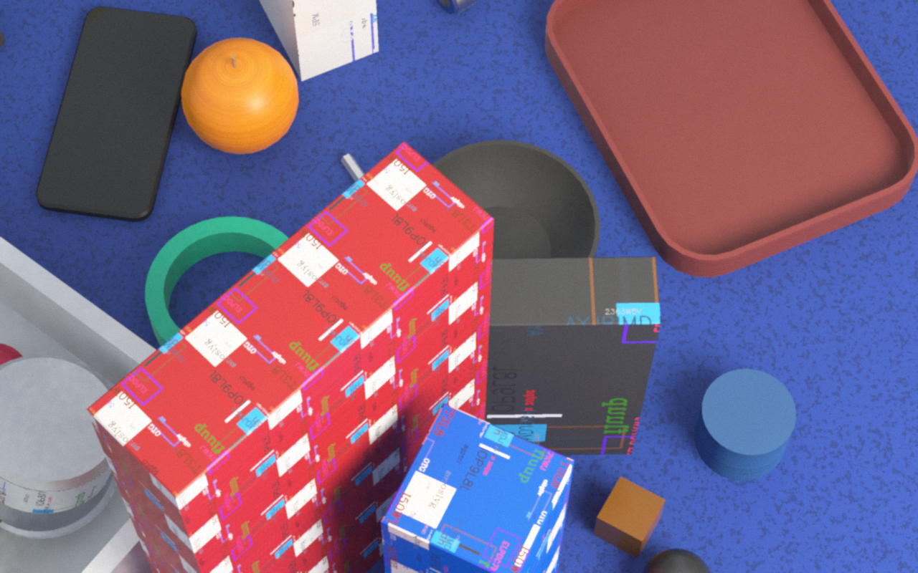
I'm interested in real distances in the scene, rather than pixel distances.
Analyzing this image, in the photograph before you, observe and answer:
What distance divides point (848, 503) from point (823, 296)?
0.438 ft

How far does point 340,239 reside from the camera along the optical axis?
0.870 m

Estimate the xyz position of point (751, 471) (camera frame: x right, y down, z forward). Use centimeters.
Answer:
(16.7, 10.6, 111.9)

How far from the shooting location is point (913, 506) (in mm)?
1124

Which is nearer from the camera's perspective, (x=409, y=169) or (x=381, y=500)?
(x=409, y=169)

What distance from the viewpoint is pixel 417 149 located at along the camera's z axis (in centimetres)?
123.2

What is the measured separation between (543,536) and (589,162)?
358 mm

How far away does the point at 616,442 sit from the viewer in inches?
44.10

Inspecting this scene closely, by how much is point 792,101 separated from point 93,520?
0.509m

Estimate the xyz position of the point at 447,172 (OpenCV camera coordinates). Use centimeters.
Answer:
(-0.7, -7.0, 119.1)

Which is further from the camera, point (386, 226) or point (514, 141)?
point (514, 141)

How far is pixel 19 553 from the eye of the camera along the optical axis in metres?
1.104

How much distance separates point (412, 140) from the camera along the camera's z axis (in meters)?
1.235

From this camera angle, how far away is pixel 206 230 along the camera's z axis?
117.7 centimetres

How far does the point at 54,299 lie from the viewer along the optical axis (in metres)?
1.098

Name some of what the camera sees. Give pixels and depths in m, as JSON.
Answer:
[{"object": "box", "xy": [571, 350], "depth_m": 1.010}, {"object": "cylinder", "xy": [744, 424], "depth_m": 1.104}]

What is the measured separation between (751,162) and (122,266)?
396 mm

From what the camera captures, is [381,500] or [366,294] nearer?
[366,294]
